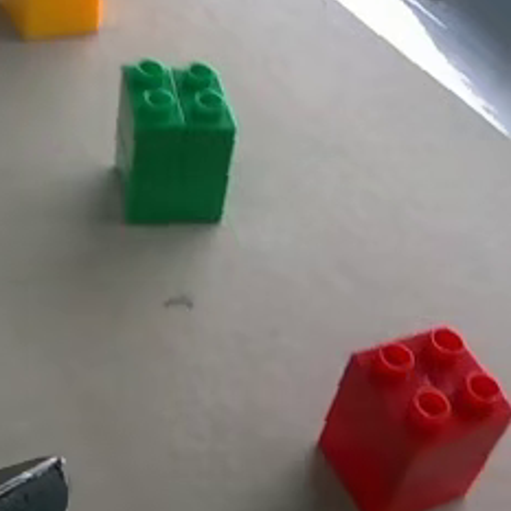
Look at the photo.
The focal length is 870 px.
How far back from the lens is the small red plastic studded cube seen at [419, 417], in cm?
20cm.
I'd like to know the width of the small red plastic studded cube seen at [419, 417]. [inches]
2in.
